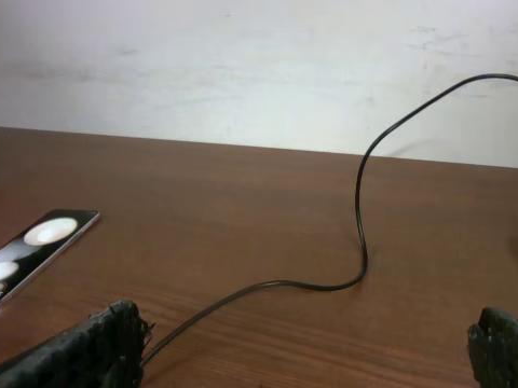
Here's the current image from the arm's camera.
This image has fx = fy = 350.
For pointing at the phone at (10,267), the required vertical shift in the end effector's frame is down.
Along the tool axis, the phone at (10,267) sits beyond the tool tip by 229mm.
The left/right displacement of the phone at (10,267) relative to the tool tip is 322mm left.
